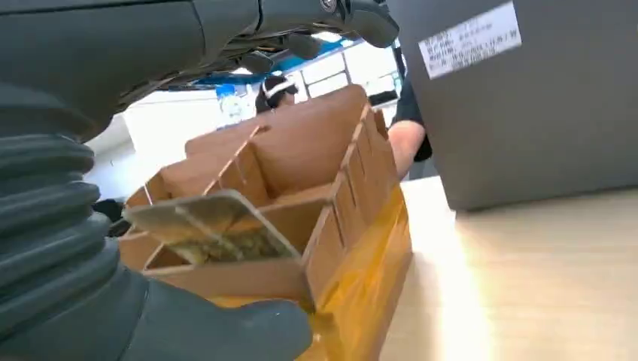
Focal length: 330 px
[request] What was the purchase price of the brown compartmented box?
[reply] The photo cannot show its price.
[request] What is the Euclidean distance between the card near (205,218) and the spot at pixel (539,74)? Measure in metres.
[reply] ~0.242 metres
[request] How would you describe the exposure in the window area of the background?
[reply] The window area is very bright and appears overexposed.
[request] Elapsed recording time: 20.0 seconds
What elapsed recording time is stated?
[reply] 20.0 seconds.
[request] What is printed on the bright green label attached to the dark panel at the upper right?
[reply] The label is white, not green.
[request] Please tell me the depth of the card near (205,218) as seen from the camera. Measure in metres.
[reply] ~0.112 metres
